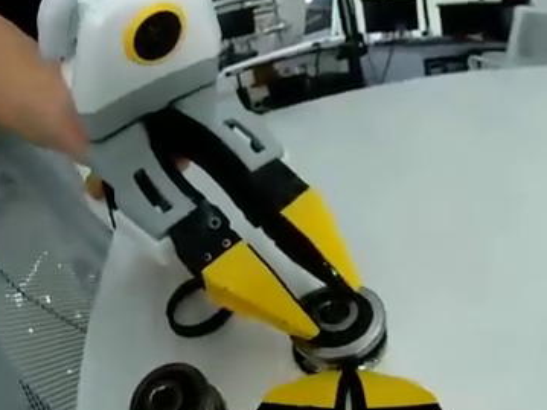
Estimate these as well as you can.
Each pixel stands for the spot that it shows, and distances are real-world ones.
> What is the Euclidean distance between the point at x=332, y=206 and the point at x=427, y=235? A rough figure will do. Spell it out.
Three inches
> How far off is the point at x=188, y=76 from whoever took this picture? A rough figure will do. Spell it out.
Six inches
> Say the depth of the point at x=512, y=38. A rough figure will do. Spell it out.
Forty-one inches
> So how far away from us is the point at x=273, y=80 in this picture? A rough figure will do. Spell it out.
One hundred twenty-six inches
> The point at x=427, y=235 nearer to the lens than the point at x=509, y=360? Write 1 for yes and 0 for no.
0
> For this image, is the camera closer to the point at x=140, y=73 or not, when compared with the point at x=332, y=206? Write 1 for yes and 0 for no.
1
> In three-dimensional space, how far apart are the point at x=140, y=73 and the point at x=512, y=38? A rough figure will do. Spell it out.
Sixty-four inches
